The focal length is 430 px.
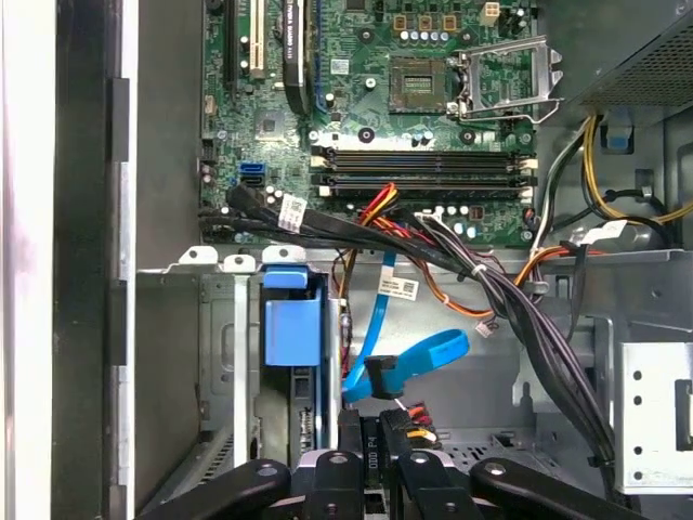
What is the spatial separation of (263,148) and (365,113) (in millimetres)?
79

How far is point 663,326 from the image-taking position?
0.631ft

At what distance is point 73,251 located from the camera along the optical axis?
6.06 inches

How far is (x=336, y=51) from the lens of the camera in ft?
1.04

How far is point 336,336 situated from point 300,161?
0.561ft

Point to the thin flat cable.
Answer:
(428, 355)

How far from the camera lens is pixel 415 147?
1.035ft

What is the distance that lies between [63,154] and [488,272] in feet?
0.71

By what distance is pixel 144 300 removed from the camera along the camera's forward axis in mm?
225

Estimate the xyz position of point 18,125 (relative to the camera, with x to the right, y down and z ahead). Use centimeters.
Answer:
(-25.0, -10.8, 32.7)

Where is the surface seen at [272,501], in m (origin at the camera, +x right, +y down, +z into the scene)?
(-0.017, 0.057, 0.103)

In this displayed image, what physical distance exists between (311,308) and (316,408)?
43 mm

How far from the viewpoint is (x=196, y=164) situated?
29.8 cm

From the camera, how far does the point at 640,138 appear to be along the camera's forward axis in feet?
1.08

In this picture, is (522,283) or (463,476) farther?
(522,283)

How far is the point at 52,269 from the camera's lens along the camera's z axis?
15.4 centimetres

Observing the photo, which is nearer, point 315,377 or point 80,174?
point 80,174

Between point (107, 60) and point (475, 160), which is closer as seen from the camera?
point (107, 60)
